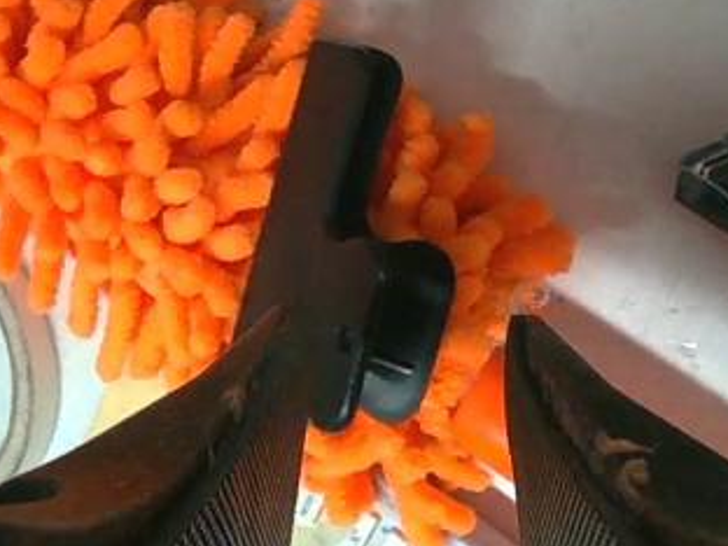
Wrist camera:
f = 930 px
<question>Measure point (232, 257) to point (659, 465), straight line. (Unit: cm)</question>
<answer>12.6 cm.</answer>
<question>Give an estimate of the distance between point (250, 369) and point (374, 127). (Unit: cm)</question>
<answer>7.4 cm.</answer>
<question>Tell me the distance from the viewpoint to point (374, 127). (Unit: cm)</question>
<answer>17.6 cm.</answer>
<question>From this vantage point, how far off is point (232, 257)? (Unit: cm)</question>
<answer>19.6 cm.</answer>
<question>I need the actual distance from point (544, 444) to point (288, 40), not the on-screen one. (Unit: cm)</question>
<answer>13.0 cm.</answer>
